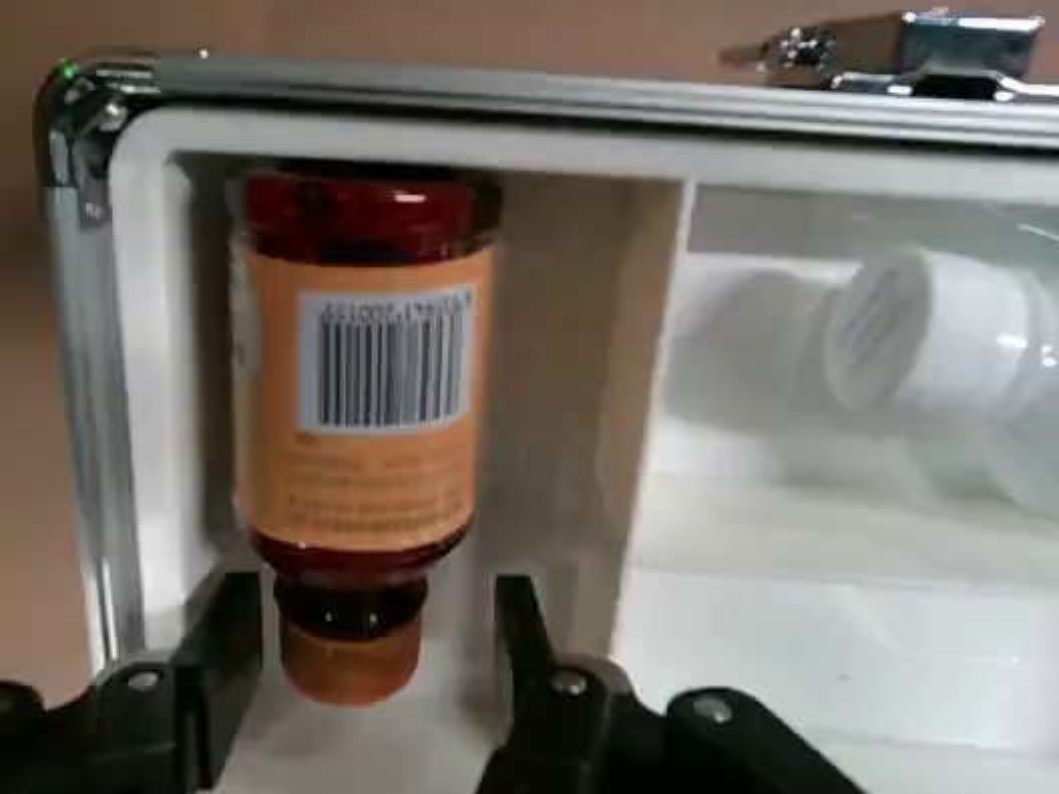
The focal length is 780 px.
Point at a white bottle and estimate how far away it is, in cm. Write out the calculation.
Position in the image: (943, 338)
Edges: (941, 421), (1025, 272)
Size in the image = sqrt((1025 - 941)^2 + (421 - 272)^2) = 171 px
Actual size ≈ 2.6 cm
Depth = focal length * actual size / size in the image = 780 * 2.6 / 171 = 11.9 cm
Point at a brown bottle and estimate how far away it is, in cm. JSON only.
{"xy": [362, 266], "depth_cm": 10.7}
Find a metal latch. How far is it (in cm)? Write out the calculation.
Position in the image: (933, 51)
Edges: (890, 93), (895, 12)
Size in the image = sqrt((895 - 890)^2 + (93 - 12)^2) = 81 px
Actual size ≈ 1.1 cm
Depth = focal length * actual size / size in the image = 780 * 1.1 / 81 = 10.6 cm
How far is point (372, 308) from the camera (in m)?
0.109
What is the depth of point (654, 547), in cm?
16.9
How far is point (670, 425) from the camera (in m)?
0.162
